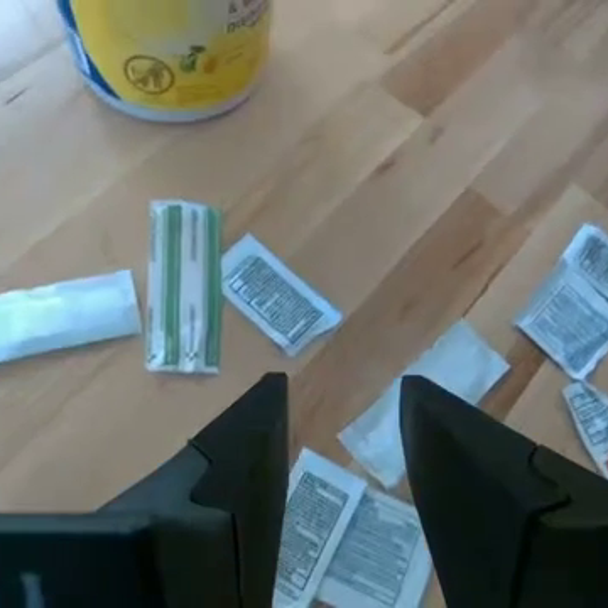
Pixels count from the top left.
Width-wise, the green-printed strip wrapper comes in at 0.034 m.
Measured from the camera, the white packet at (4, 328) is 0.247 m away.
The green-printed strip wrapper lies at roughly 0.277 m from the camera.
